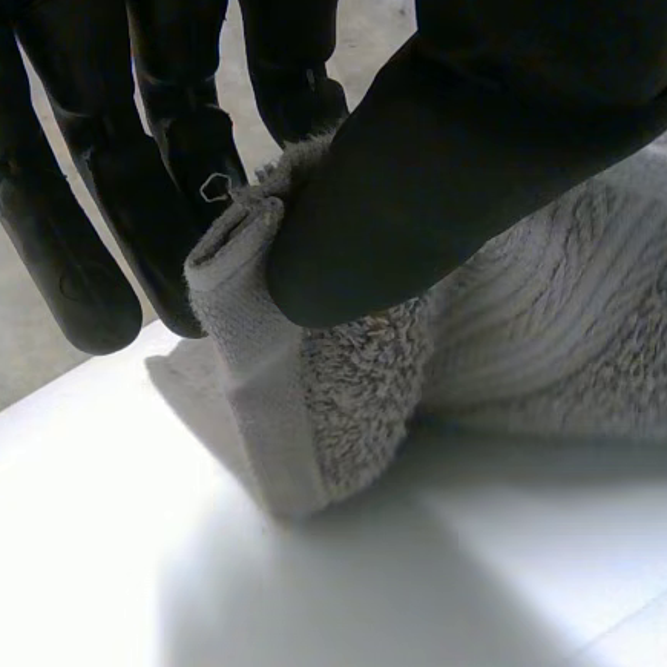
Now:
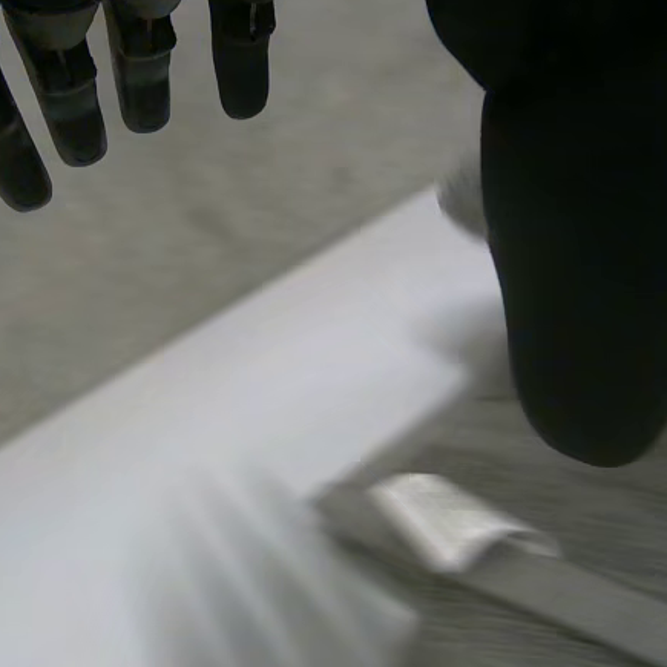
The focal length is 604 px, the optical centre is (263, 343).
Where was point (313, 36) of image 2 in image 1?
out of view
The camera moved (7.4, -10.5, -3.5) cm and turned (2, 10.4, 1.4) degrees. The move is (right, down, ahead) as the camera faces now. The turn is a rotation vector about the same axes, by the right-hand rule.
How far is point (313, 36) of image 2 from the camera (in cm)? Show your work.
In image 1: out of view, so can't triangulate
Estimated depth ≈ 70.4 cm
